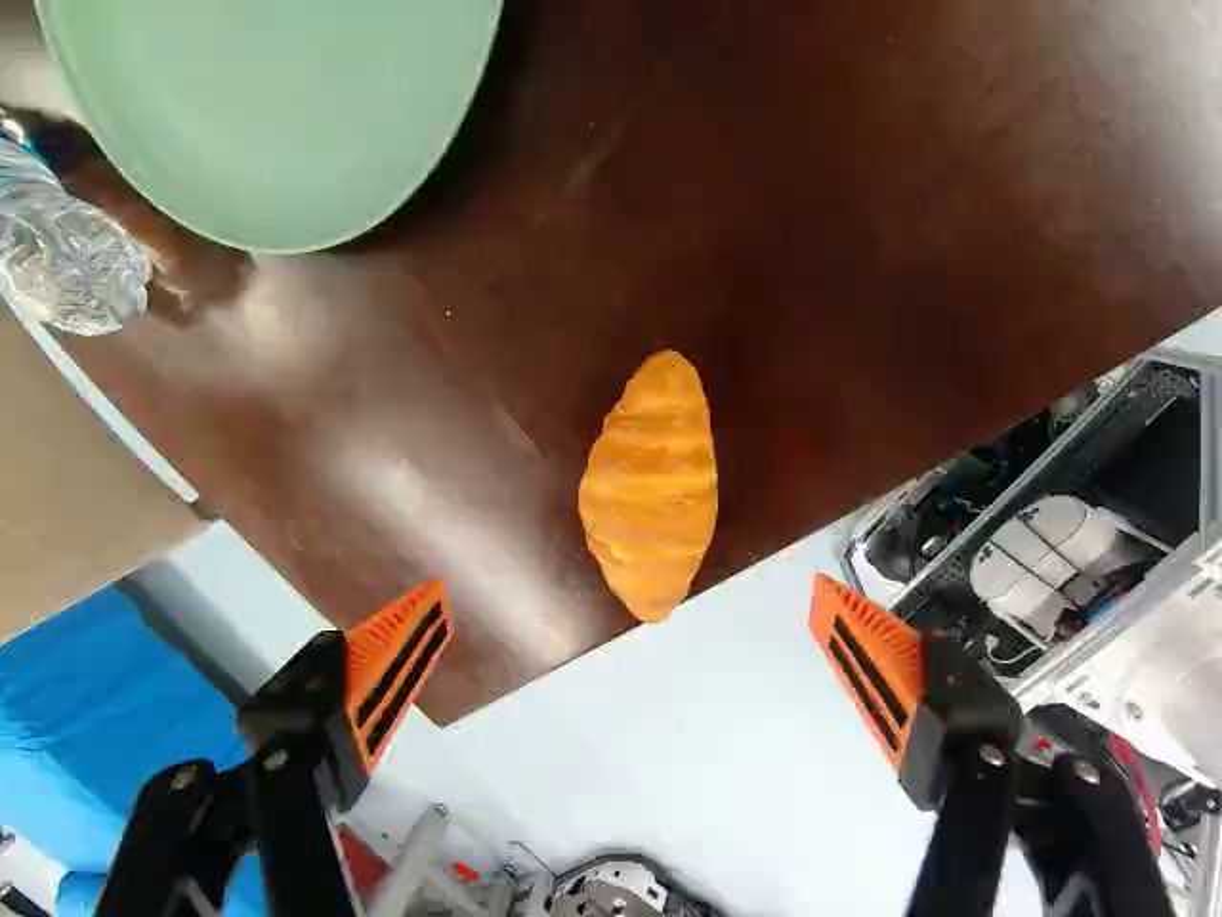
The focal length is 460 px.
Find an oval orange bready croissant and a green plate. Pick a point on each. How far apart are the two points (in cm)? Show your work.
Oval orange bready croissant: pixel (646, 497), depth ≈ 20.4 cm
Green plate: pixel (277, 123), depth ≈ 21.2 cm
Offset in the image plane ≈ 24.8 cm
Depth offset = 21.2 − 20.4 = 0.8 cm
Straight-line distance = √(offset in the image plane² + depth offset²) = √(24.8² + 0.8²) = 24.8 cm
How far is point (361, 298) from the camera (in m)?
0.243
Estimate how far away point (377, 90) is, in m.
0.199
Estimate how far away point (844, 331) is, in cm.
20.2
